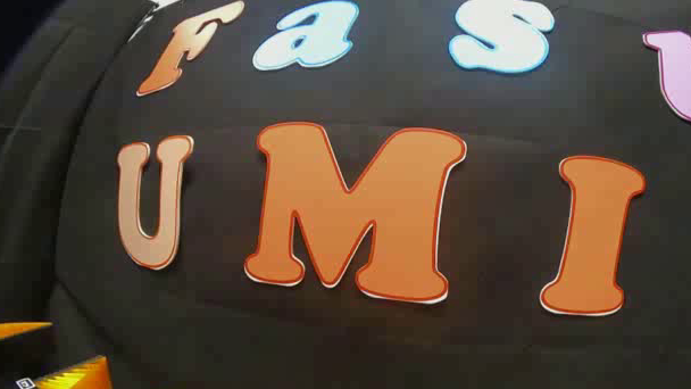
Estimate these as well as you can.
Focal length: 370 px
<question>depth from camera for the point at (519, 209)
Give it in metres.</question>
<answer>0.546 m</answer>
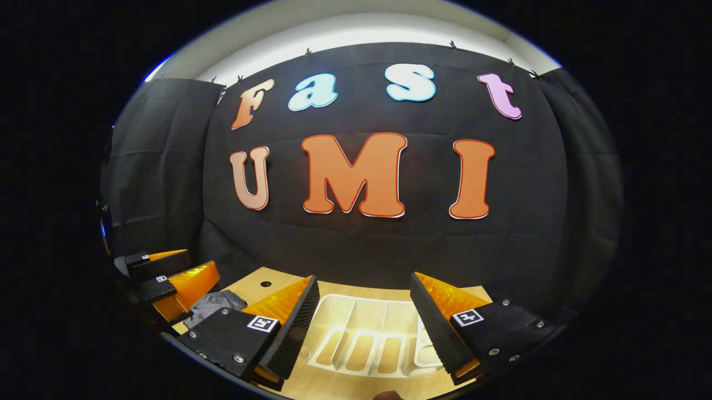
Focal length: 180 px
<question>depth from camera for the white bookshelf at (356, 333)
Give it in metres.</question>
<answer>0.412 m</answer>
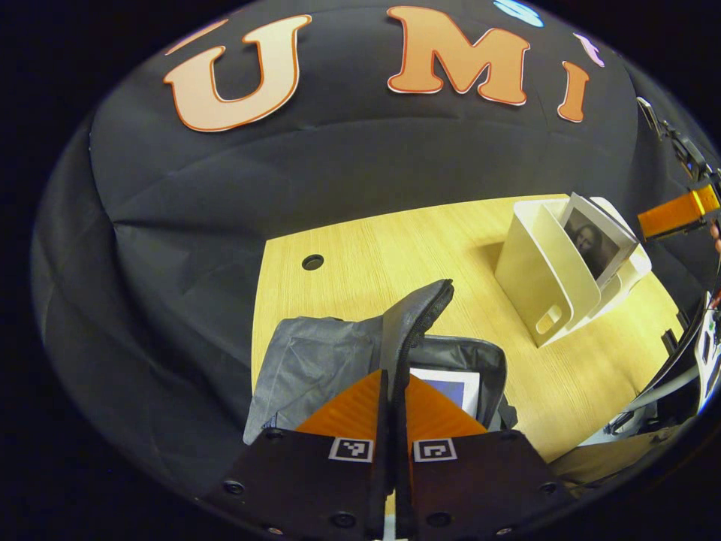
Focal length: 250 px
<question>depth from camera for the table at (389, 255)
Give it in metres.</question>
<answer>0.584 m</answer>
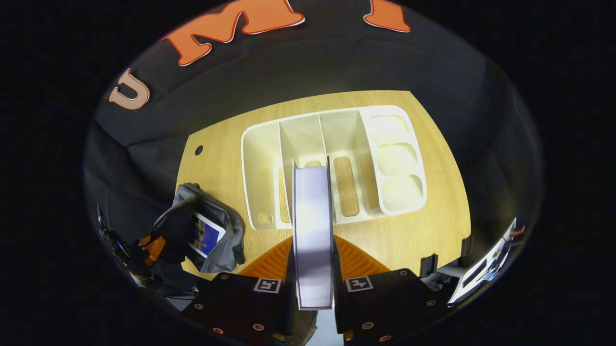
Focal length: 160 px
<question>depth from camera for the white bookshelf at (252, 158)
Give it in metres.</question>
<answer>0.343 m</answer>
